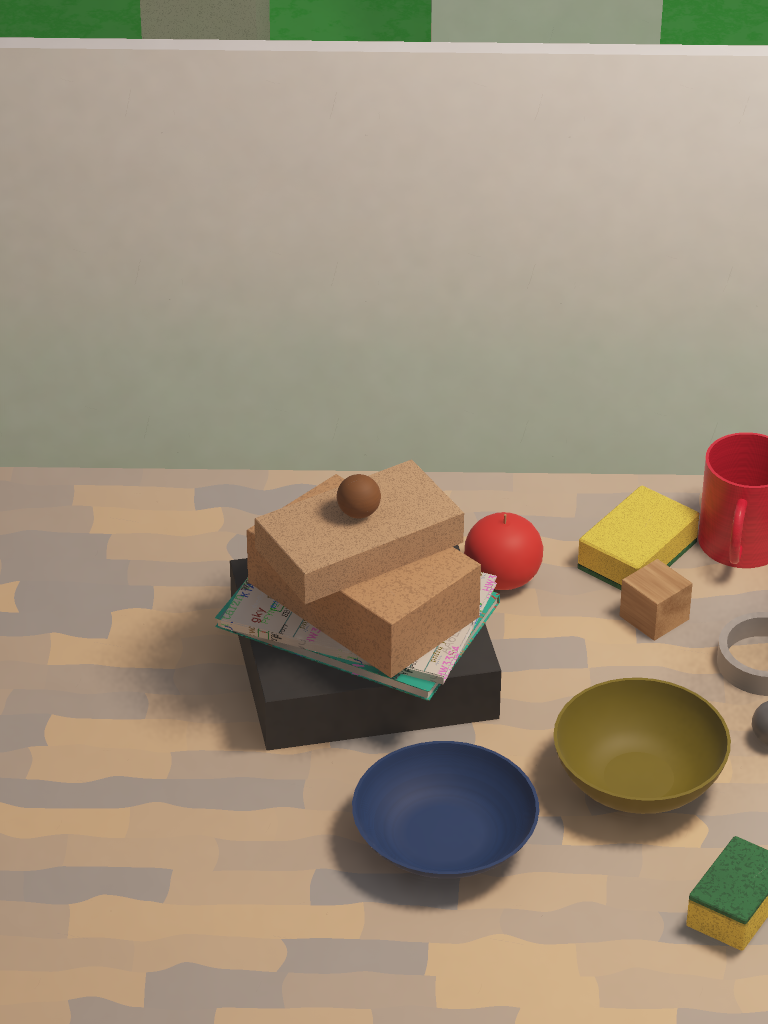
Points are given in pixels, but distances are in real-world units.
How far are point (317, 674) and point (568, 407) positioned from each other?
628 millimetres

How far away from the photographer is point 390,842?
2.624 meters

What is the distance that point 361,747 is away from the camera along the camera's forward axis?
2.727m

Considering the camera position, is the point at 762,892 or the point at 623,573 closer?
the point at 762,892

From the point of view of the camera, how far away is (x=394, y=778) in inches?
104.98

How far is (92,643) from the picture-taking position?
283.5 cm

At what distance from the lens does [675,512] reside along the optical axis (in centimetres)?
292.9

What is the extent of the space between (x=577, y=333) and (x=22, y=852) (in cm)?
89.3

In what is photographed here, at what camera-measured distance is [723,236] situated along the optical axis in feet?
10.096

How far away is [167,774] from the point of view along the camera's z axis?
8.855 ft

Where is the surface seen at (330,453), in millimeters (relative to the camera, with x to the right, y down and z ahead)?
(-59, -64, 3266)

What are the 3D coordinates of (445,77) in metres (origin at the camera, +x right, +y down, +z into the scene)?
(0.061, -0.431, 2.961)

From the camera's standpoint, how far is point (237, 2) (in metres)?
4.315

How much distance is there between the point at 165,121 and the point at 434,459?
511 mm

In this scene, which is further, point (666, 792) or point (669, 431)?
point (669, 431)

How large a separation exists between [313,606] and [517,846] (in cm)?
29.8

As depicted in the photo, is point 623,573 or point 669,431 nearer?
point 623,573
